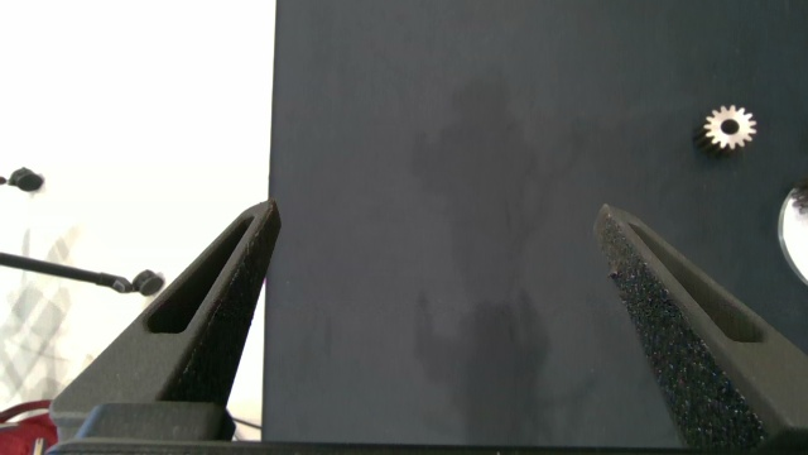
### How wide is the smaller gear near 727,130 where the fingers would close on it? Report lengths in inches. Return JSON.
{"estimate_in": 1.6}

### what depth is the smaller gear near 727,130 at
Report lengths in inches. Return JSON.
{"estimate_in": 15.2}

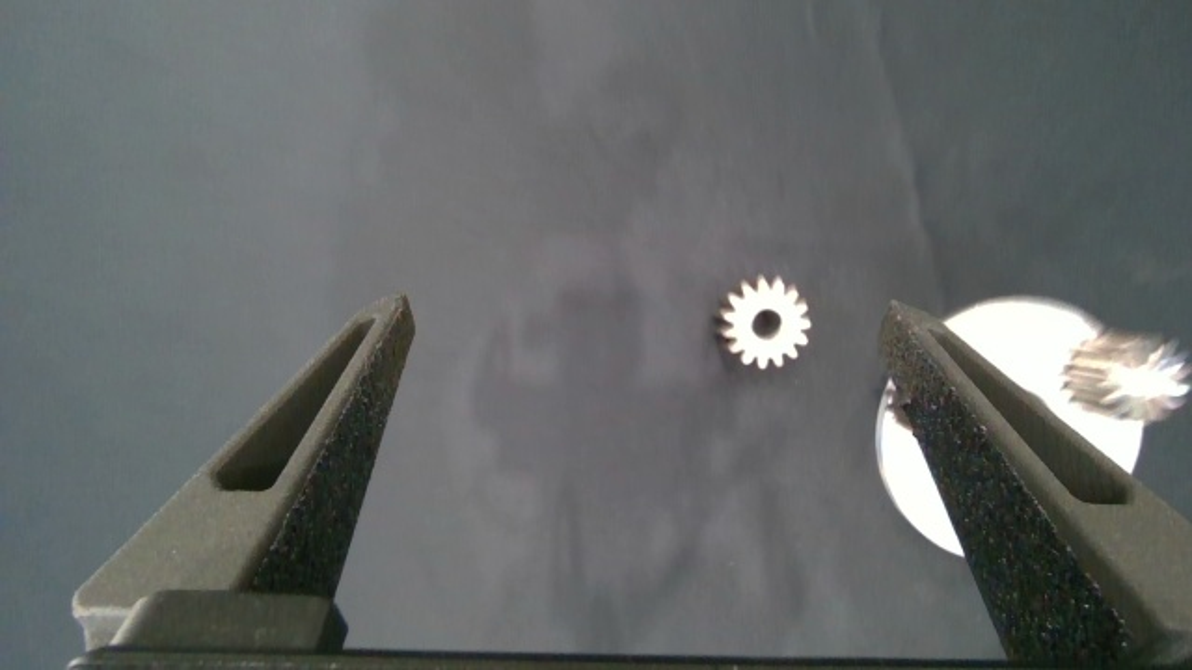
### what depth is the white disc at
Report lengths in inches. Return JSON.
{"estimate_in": 12.3}

